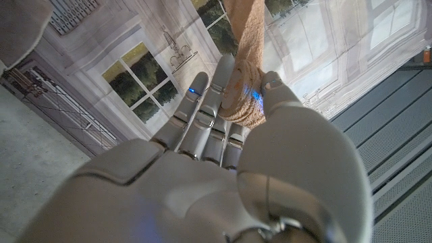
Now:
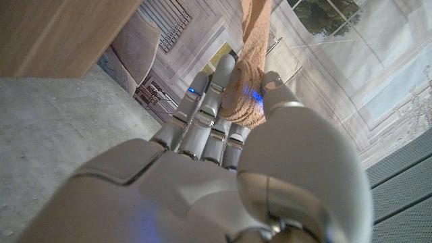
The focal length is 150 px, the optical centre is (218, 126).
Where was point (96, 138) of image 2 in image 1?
out of view
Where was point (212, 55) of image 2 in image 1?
[125, 52]
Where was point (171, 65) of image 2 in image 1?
[67, 52]
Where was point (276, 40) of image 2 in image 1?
[192, 53]
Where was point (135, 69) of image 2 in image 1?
[3, 46]
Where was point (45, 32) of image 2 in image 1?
out of view
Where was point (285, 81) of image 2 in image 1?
hidden
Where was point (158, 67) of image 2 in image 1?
[46, 50]
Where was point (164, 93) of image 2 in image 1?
[54, 84]
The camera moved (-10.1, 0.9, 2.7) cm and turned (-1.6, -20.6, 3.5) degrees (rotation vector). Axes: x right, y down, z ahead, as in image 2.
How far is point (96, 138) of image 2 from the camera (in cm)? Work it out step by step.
Match in image 1: out of view, so can't triangulate
Depth ≈ 44.1 cm
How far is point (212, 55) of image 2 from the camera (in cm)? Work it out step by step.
Match in image 1: (125, 52)
Lens distortion: small, but non-square pixels can throw off triangulation
Depth ≈ 51.3 cm
